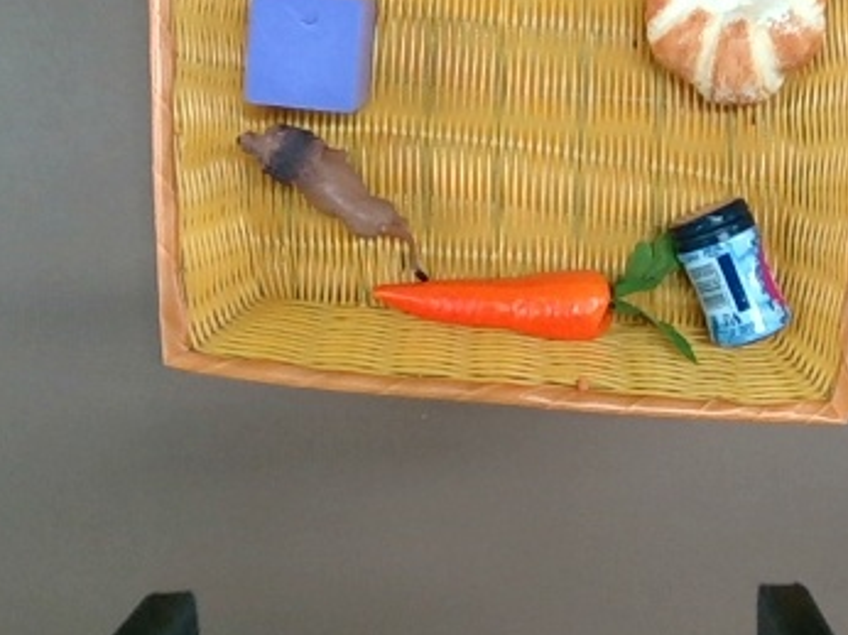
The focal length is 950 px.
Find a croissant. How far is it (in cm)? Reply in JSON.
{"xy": [731, 42], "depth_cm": 51.5}
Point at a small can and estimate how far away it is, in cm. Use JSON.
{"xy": [721, 253], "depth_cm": 53.4}
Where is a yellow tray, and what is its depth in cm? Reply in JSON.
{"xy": [525, 131], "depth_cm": 57.2}
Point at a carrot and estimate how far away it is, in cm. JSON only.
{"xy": [569, 302], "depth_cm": 55.5}
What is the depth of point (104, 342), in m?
0.596
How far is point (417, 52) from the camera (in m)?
0.565
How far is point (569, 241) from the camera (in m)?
0.580
